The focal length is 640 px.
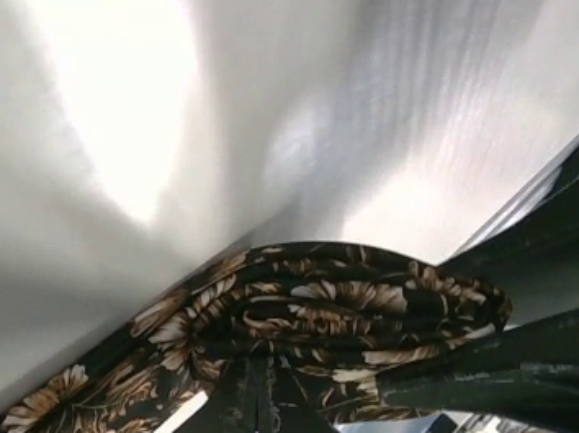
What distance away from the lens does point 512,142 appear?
25.6cm

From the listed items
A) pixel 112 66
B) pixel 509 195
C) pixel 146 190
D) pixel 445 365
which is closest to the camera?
pixel 112 66

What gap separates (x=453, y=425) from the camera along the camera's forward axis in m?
0.792

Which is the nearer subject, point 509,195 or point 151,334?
point 151,334

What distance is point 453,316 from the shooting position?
0.134 meters

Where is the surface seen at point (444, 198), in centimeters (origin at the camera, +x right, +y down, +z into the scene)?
(5.6, -0.7, 23.7)

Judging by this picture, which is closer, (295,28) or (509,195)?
(295,28)

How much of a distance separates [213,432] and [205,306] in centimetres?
4.1

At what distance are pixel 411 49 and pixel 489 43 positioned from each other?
4.2 centimetres

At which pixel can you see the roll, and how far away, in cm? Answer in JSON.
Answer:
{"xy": [341, 301], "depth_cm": 13.3}

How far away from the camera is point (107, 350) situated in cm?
12.2

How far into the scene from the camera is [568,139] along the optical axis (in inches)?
12.90

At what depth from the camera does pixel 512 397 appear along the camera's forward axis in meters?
0.133

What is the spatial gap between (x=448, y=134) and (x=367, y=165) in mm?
43

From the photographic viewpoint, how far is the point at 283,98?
123 millimetres

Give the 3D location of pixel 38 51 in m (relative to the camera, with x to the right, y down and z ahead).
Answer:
(-0.031, -0.020, 0.078)

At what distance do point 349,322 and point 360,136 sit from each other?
0.048 metres

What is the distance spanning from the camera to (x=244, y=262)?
5.28 inches
